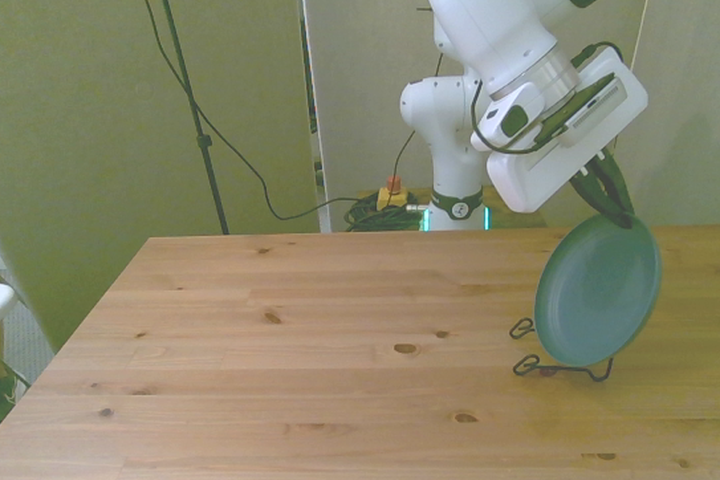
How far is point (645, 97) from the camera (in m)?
0.578
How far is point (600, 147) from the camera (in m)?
0.575
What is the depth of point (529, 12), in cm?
51.4
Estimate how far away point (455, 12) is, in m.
0.514
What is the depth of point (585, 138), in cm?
56.8
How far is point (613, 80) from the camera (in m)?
0.569
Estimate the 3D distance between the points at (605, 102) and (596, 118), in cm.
2.0
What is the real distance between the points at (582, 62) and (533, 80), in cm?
9.1
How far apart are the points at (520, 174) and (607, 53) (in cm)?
17.4
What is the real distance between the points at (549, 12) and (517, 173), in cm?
17.9
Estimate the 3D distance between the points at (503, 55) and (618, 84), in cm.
14.6
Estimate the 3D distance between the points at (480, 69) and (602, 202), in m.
0.203
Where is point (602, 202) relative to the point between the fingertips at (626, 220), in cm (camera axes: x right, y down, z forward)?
-3.8, -1.9, -2.3
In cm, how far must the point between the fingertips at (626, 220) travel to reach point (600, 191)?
5.8
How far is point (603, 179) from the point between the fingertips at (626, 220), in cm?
6.1
